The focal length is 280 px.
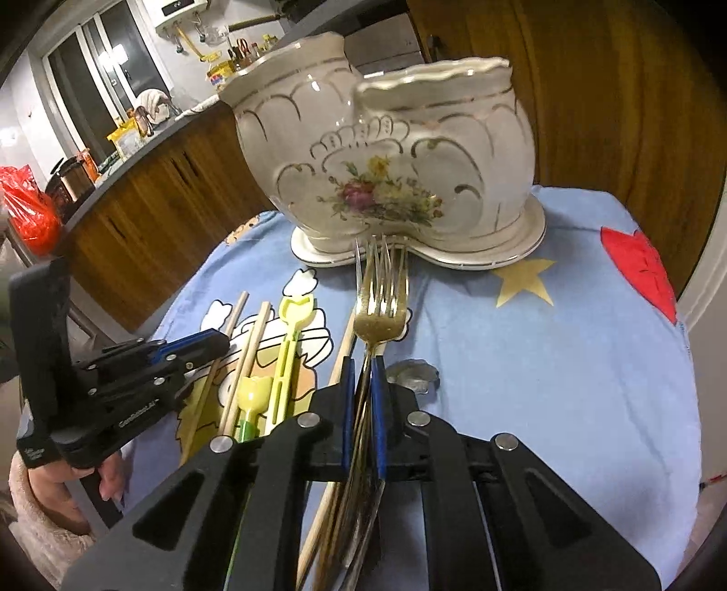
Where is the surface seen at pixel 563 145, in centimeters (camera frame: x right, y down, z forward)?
(25.5, -19.1, 24.2)

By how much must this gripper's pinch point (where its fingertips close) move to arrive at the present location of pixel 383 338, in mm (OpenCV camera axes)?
(11, -17, 8)

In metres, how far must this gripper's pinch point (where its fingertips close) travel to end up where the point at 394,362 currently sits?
0.020

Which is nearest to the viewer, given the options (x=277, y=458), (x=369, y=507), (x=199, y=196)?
(x=277, y=458)

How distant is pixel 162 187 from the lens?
94.8cm

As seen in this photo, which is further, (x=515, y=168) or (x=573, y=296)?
(x=573, y=296)

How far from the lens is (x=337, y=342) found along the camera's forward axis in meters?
0.164

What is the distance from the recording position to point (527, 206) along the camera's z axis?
143mm

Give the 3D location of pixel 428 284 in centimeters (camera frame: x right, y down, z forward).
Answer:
(4.2, -0.8, 16.7)

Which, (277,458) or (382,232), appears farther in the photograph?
(382,232)

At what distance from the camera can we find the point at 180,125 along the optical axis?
840mm

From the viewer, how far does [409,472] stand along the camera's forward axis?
6.5cm

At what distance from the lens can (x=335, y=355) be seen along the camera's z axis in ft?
0.520

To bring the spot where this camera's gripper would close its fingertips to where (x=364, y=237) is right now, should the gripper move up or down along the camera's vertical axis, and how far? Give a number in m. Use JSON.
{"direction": "up", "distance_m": 0.074}

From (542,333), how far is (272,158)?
167 mm

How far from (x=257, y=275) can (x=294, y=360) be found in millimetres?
104

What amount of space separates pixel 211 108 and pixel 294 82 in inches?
48.95

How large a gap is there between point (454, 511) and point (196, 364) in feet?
0.573

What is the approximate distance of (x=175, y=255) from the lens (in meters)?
1.139

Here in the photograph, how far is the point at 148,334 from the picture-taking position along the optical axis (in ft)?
3.962

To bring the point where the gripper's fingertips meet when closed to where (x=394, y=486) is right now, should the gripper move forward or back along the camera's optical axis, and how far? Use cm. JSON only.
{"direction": "back", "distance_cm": 3.0}

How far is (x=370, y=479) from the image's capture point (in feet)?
0.317

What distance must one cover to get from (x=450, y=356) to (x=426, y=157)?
0.094 metres

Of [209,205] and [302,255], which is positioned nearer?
[302,255]

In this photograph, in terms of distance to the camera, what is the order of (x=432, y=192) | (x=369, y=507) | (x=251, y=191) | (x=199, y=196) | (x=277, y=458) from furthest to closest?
(x=251, y=191)
(x=199, y=196)
(x=432, y=192)
(x=369, y=507)
(x=277, y=458)

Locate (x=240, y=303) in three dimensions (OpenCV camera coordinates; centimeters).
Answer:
(-10.1, 0.5, 22.0)

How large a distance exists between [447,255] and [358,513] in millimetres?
133
